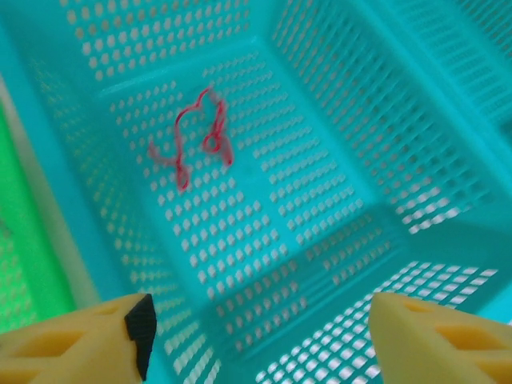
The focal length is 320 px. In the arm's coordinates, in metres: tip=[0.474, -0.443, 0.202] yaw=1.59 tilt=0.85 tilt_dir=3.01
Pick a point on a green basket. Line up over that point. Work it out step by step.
Green basket: at (34, 288)
Going straight down, the gripper lands at: (225, 316)
Offset right in the picture: about -0.144 m
Offset up in the picture: about 0.020 m
Picture right, in the arm's axes = (cos(yaw), sin(yaw)) = (cos(1.59), sin(1.59)) = (-0.019, 1.000)
Picture up, in the arm's axes = (-sin(yaw), cos(yaw)) = (-1.000, -0.019)
Move = offset right * picture right + offset up * picture up = -0.144 * (-0.019, 1.000) + 0.020 * (-1.000, -0.019) = (-0.017, -0.144) m
Goal = tip + move = (0.474, -0.443) + (-0.017, -0.144) = (0.457, -0.587) m
Length of the move = sqrt((-0.017)^2 + (-0.144)^2) = 0.145 m
Lined up to begin with (within 0.02 m)? 0.145 >= 0.02, so no
